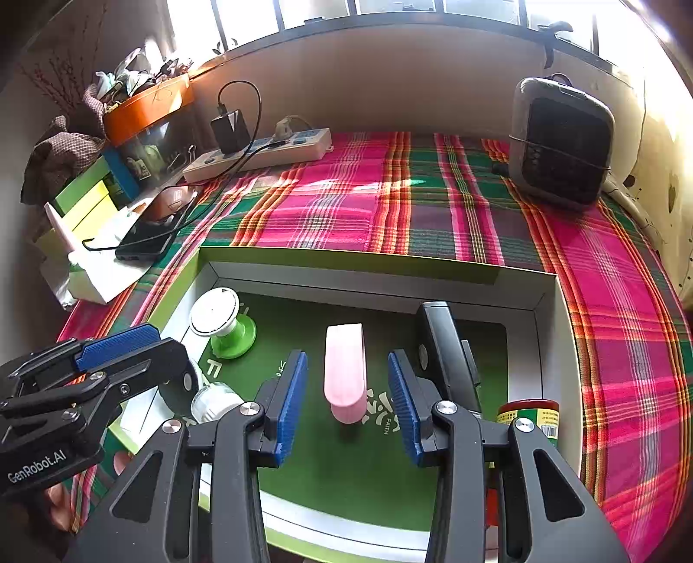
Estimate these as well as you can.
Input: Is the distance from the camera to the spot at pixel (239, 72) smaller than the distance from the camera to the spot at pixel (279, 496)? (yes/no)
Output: No.
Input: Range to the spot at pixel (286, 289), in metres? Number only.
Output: 0.181
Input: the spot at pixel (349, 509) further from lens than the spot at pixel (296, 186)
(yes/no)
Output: No.
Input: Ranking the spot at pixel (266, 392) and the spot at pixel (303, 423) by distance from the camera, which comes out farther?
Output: spot at pixel (303, 423)
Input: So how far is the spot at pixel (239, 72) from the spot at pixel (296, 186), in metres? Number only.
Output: 0.364
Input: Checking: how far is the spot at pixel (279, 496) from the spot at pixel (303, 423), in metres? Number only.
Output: 0.043
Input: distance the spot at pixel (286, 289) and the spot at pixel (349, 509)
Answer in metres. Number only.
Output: 0.143
